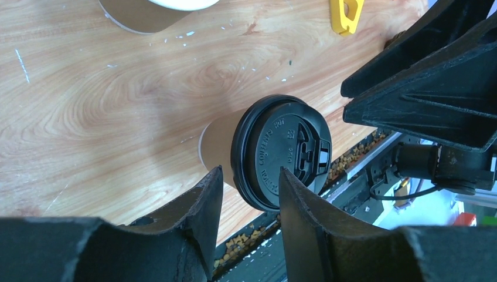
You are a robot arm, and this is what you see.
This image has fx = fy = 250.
Distance of the lid seen at (281, 151) from the gripper fingertips?
=> 3.9 cm
